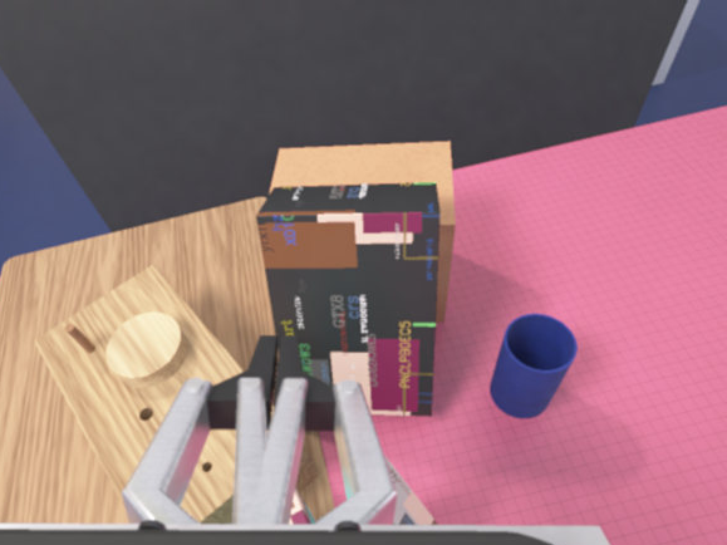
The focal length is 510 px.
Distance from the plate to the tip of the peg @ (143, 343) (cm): 1.4
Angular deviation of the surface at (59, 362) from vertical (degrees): 90
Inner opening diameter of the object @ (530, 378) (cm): 4.0
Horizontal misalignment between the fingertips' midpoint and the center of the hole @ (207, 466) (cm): 7.2
